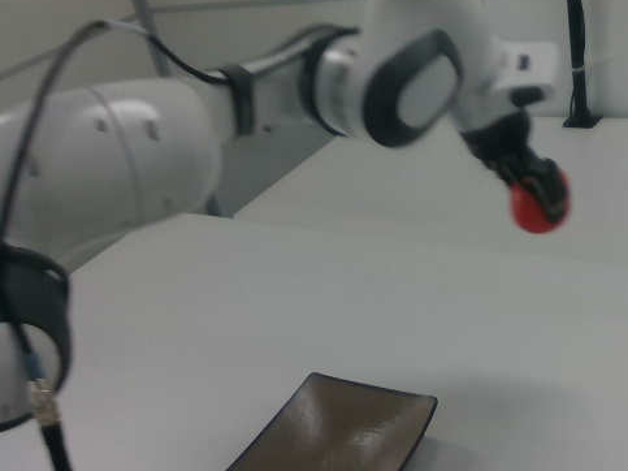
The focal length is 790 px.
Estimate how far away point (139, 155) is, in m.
0.548
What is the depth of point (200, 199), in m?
0.607
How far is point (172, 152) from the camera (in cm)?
56.3
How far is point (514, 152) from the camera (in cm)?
83.1
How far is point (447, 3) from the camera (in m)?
0.698
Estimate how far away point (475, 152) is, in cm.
84.4
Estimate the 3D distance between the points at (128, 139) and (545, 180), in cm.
43.9
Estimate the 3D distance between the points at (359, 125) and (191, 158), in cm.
17.8
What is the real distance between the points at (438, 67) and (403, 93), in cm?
4.2
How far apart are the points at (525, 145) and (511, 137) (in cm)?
2.3
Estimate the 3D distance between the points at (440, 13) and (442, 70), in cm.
5.0
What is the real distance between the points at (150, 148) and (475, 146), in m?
0.376
